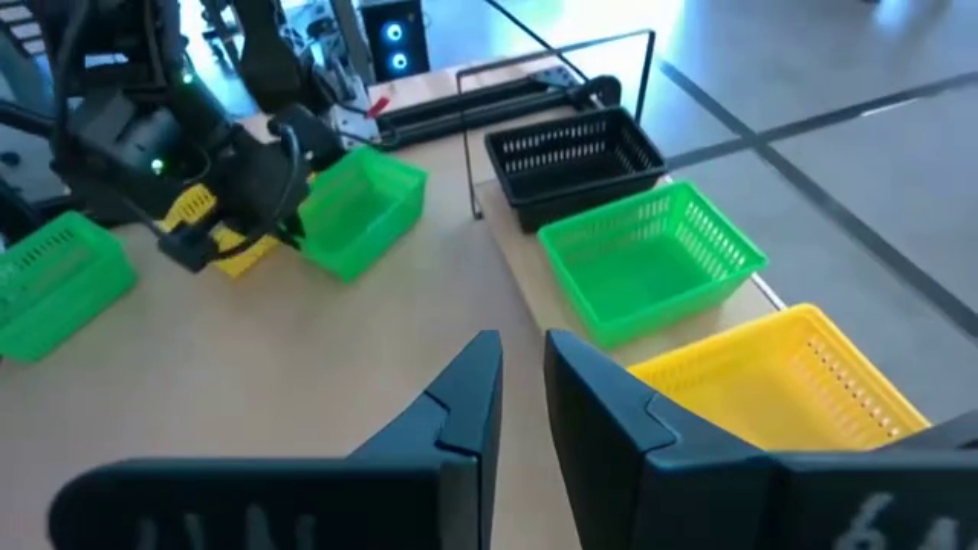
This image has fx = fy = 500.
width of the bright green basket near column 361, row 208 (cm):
14.8
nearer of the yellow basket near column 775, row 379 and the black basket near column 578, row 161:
yellow basket
